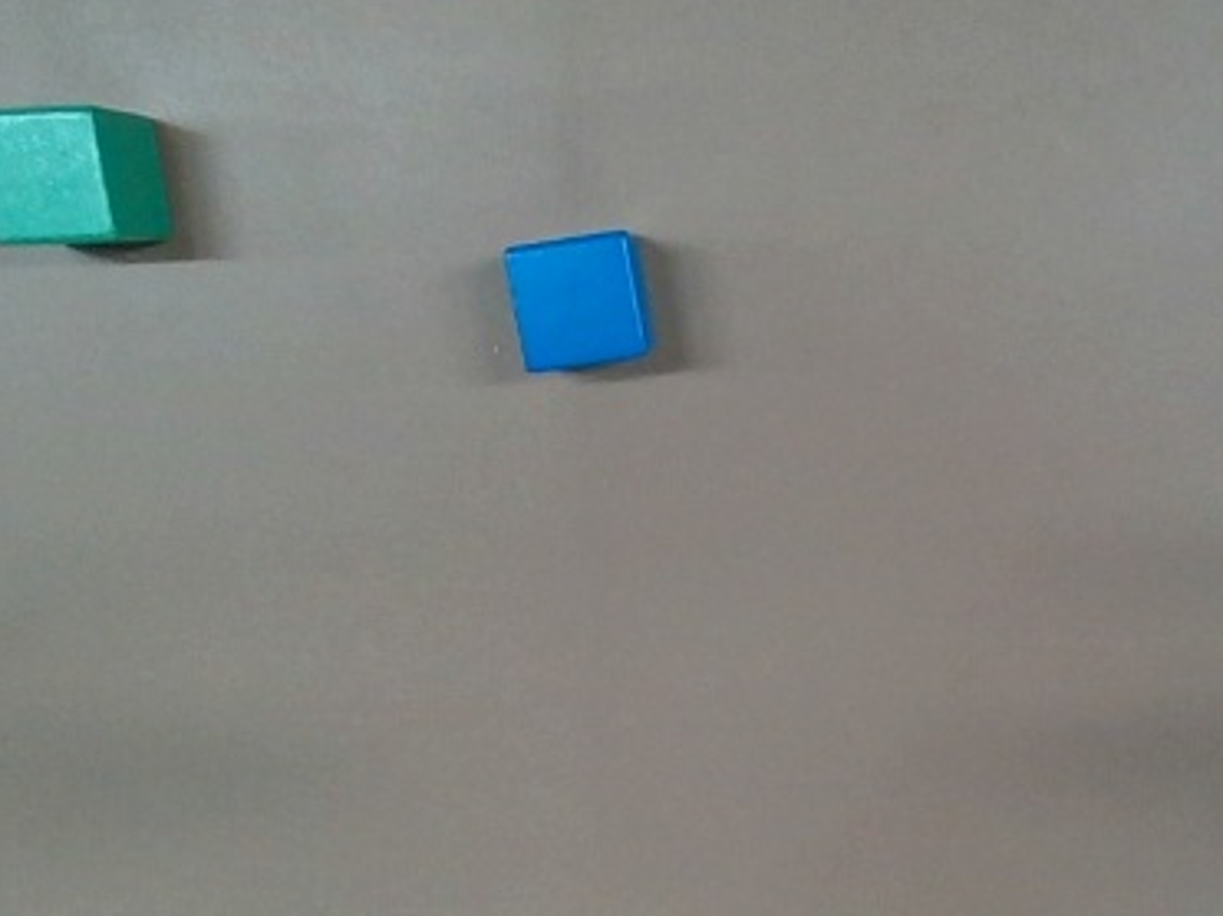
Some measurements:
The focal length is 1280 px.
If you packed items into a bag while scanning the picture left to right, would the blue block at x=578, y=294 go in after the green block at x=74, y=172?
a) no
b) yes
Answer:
b)
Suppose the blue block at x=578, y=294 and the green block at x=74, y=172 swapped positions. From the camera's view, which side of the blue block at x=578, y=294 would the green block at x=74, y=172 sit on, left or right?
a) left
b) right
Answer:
b)
